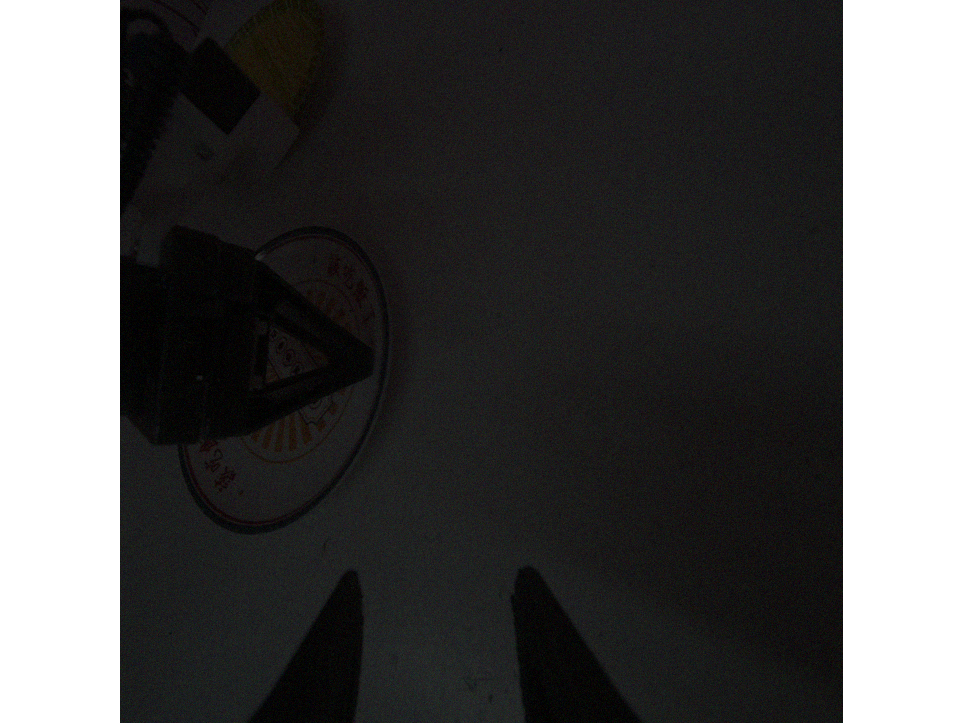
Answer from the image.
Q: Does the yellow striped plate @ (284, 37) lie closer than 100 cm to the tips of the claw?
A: Yes.
